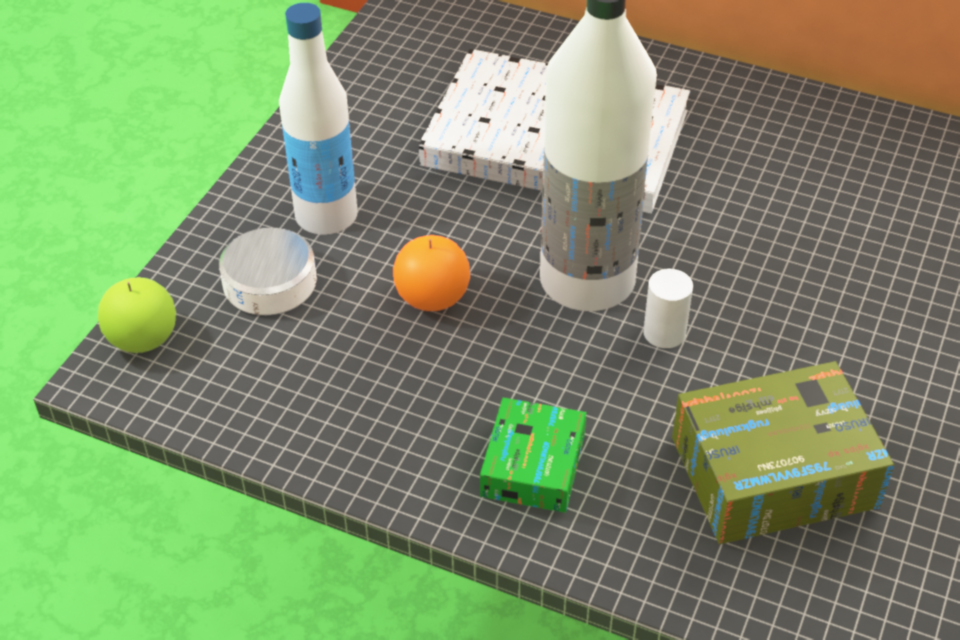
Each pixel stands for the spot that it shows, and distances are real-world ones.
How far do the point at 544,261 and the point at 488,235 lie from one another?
92 mm

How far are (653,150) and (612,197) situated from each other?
0.23 m

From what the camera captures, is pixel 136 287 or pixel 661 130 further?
pixel 661 130

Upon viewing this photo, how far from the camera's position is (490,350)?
1.27m

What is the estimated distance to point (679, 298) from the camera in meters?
1.23

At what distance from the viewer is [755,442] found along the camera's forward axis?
1129 millimetres

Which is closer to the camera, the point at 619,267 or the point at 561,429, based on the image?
the point at 561,429

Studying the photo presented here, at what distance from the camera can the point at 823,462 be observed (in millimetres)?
1115

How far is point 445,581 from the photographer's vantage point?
1824mm

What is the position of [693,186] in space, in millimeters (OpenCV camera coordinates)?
(209, -130, 1416)

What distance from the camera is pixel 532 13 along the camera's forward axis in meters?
1.61

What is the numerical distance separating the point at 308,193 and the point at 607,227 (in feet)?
0.95

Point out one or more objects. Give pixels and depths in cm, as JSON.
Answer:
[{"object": "box", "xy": [780, 452], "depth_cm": 112.2}]

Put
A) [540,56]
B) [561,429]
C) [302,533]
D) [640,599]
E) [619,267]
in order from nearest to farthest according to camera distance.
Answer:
1. [640,599]
2. [561,429]
3. [619,267]
4. [540,56]
5. [302,533]

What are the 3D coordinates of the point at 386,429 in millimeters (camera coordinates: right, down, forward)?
(-78, 92, 1214)

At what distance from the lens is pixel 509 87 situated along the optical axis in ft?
4.86

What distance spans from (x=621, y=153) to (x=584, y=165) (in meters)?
0.03

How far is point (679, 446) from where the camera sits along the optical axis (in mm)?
1188
